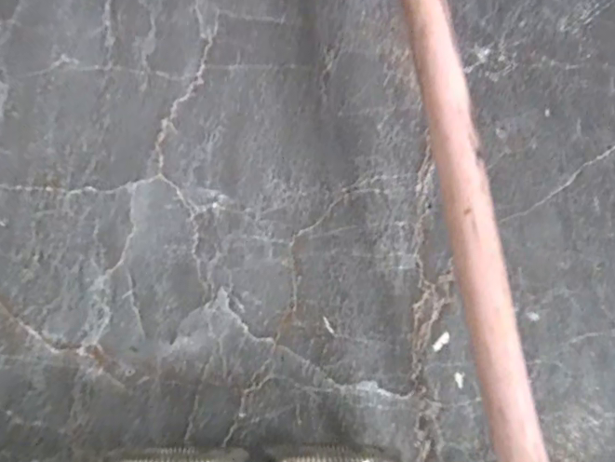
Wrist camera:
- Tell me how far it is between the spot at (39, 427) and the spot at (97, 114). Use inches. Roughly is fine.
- approx. 2 inches
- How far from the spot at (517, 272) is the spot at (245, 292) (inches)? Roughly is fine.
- approx. 2 inches
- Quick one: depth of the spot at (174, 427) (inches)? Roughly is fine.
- approx. 4 inches
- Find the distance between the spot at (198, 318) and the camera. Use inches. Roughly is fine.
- approx. 4 inches
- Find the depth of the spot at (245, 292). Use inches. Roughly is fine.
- approx. 4 inches
